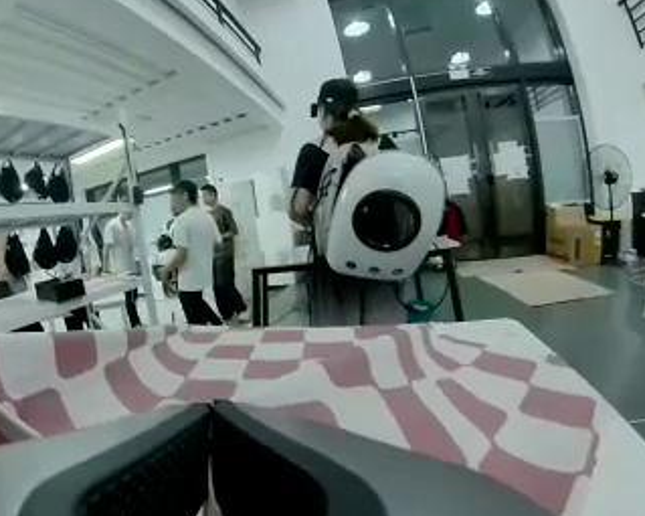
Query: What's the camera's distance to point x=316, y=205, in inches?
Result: Roughly 45.2 inches from the viewpoint.
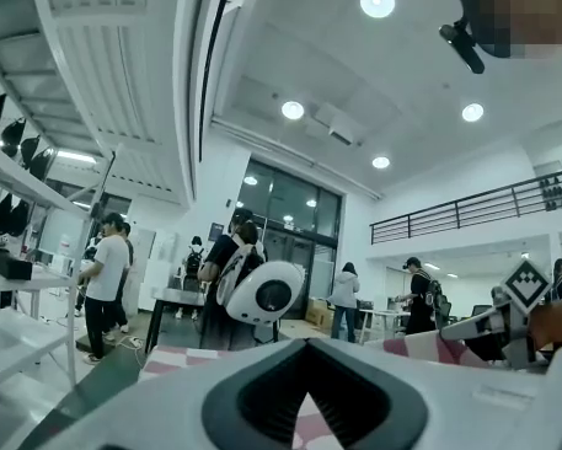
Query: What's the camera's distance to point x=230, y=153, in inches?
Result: Roughly 190.9 inches from the viewpoint.
